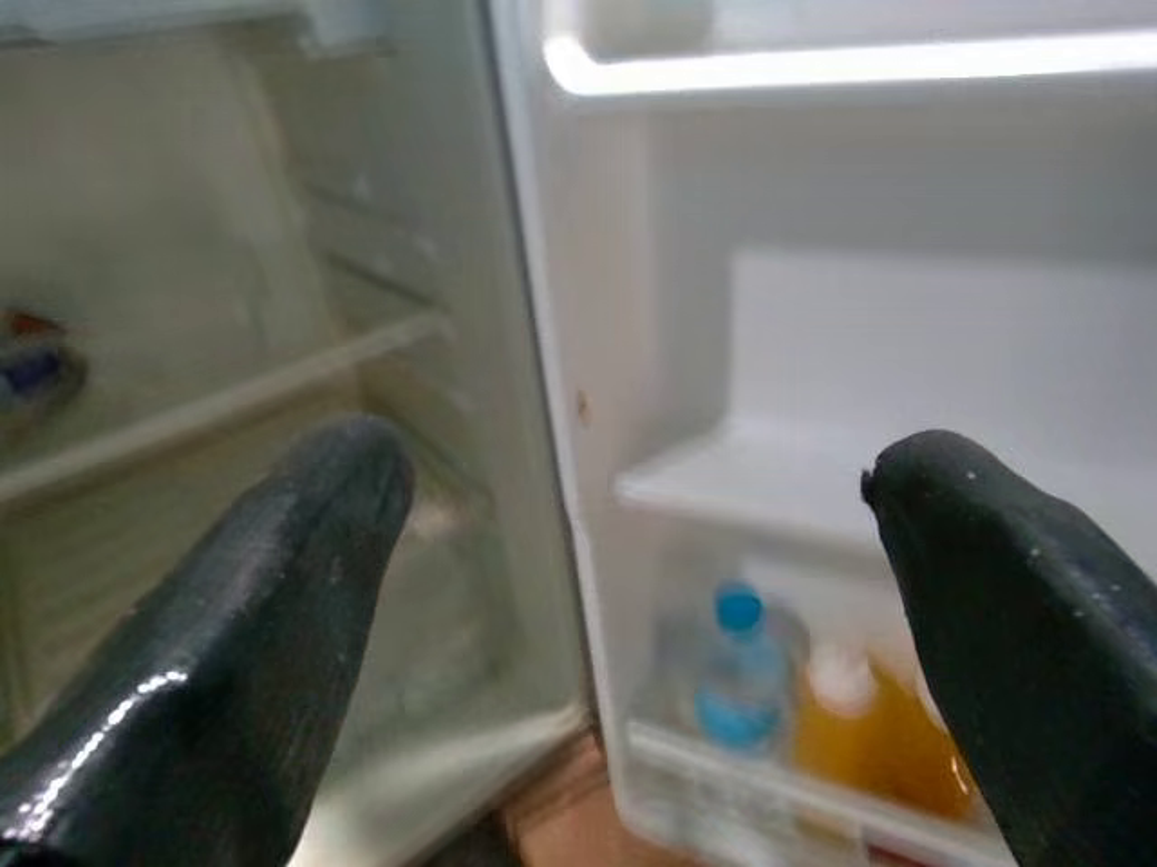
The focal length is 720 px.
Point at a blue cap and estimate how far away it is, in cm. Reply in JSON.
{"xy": [736, 604], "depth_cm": 45.8}
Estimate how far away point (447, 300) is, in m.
0.52
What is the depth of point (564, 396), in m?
0.35
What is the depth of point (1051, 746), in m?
0.07
